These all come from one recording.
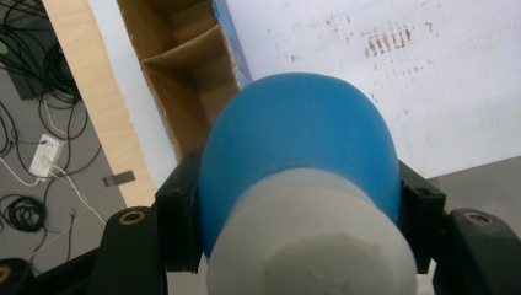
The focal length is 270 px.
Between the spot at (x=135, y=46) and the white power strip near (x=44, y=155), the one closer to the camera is the spot at (x=135, y=46).
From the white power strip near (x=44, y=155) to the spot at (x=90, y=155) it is 22.1cm.
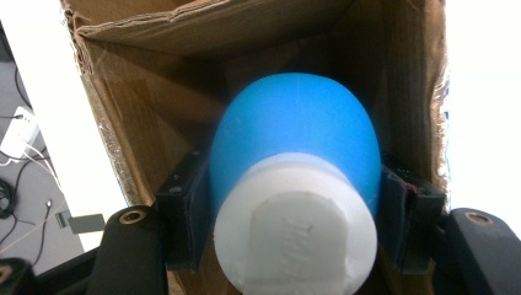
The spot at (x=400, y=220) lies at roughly 7.3cm from the camera.
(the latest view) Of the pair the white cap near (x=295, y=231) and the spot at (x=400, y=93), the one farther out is the spot at (x=400, y=93).
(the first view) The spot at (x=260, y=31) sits 43.6cm from the camera.
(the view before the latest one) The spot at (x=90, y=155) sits 121.7cm from the camera.
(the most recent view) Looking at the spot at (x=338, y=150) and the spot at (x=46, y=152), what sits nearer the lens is the spot at (x=338, y=150).
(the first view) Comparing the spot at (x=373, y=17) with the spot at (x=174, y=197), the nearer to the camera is the spot at (x=174, y=197).
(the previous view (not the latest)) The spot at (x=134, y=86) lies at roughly 47.4cm from the camera.
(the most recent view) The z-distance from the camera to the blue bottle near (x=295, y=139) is 7.3cm.
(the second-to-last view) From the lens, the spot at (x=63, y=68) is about 110.8cm away.
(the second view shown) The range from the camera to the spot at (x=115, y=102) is 8.7cm.
